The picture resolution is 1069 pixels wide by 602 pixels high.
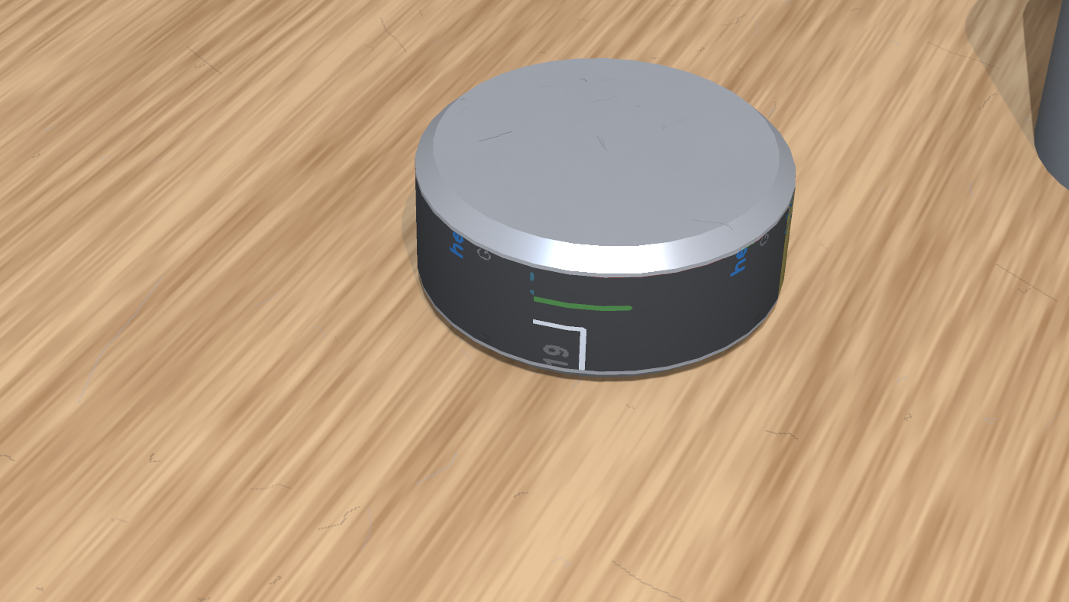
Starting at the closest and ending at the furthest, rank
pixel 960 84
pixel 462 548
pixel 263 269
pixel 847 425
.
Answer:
pixel 462 548
pixel 847 425
pixel 263 269
pixel 960 84

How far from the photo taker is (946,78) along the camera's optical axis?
510 mm

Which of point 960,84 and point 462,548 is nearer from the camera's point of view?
point 462,548

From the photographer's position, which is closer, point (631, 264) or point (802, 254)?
point (631, 264)

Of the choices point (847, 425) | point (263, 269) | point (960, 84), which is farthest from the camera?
point (960, 84)

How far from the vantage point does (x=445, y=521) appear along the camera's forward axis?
36.9 centimetres

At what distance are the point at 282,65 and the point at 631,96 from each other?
120mm

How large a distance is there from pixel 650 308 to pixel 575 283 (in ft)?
0.056

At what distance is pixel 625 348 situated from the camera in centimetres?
39.6

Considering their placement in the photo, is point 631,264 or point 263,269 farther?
point 263,269

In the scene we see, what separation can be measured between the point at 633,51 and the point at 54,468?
0.701ft

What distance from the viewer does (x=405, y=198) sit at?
0.459 metres

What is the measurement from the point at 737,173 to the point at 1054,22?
174 mm

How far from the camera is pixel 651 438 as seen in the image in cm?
39.0

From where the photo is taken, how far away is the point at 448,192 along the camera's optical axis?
40.0 cm

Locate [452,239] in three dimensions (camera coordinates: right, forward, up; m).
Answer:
(-0.018, 0.398, 0.013)

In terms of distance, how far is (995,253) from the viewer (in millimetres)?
445

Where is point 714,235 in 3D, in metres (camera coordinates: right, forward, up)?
(0.038, 0.389, 0.014)

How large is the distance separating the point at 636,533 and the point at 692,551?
0.012 meters

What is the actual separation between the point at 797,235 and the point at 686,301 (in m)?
0.067

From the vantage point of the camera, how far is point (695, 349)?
40.1cm

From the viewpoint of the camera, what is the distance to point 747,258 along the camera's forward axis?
0.396m

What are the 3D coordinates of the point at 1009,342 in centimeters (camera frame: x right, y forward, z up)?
(10.6, 41.8, -0.9)
